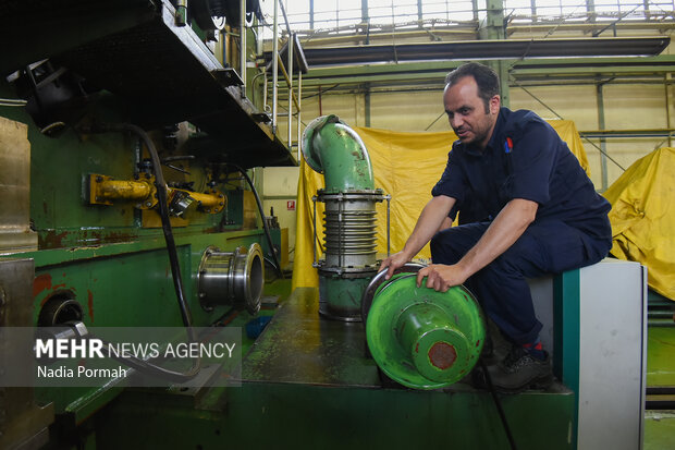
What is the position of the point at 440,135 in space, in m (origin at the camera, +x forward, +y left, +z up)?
(3.64, -1.16, 1.00)

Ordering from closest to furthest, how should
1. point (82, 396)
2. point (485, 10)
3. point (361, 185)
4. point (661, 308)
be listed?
1. point (82, 396)
2. point (361, 185)
3. point (661, 308)
4. point (485, 10)

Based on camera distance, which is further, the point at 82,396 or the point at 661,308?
the point at 661,308

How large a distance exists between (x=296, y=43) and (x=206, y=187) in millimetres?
1485

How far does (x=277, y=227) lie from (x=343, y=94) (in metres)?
2.59

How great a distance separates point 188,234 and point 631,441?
7.35ft

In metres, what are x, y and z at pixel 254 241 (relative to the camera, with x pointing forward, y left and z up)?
(3.16, 0.81, -0.16)

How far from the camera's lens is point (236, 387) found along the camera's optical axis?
1.04 m

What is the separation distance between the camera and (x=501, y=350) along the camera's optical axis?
125cm

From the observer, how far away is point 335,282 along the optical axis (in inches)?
65.5

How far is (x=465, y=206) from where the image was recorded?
1.65 metres

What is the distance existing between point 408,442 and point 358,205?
103 centimetres

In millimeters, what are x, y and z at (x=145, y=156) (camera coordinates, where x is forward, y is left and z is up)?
(1626, 966, 345)

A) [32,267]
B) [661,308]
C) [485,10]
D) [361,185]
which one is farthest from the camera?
[485,10]

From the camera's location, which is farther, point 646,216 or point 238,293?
point 646,216

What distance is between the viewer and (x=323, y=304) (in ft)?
5.67

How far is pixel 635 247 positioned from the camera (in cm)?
284

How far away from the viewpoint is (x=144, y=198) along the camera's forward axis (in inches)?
57.6

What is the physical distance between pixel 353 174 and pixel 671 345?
2548 mm

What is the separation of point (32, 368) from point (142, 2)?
87 cm

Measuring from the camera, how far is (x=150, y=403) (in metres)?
1.20

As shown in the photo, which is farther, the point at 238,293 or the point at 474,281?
the point at 238,293

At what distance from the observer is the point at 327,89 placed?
5.34 metres
